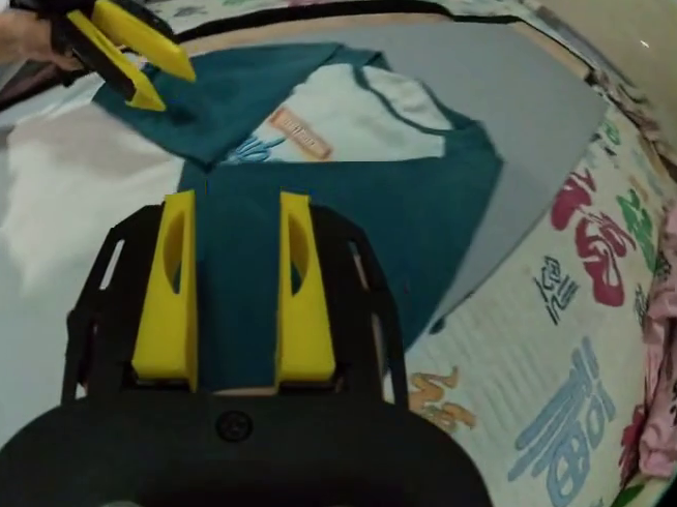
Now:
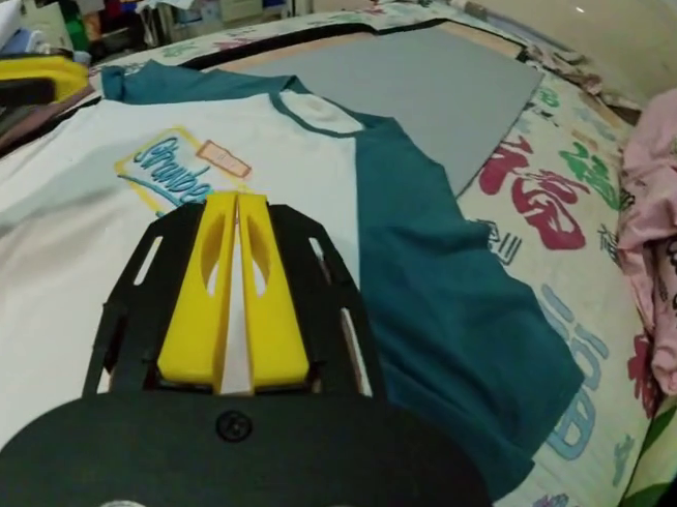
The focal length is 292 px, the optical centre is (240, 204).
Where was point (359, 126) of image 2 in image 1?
[448, 125]
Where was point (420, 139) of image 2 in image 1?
[501, 151]
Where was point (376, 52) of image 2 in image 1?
[449, 38]
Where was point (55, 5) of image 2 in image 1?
out of view
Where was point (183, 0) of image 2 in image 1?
out of view
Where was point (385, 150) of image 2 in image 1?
[472, 158]
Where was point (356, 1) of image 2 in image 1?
out of view
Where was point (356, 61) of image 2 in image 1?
[436, 46]
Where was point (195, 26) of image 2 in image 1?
out of view
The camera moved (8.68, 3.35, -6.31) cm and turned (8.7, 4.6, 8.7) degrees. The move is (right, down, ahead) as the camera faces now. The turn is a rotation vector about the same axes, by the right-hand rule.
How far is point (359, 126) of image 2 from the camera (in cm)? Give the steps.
Same point in image 1: (448, 125)
Lens distortion: too large to triangulate
Estimated depth ≈ 63.2 cm
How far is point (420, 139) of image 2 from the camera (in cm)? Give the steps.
Same point in image 1: (501, 151)
Lens distortion: too large to triangulate
Estimated depth ≈ 61.0 cm
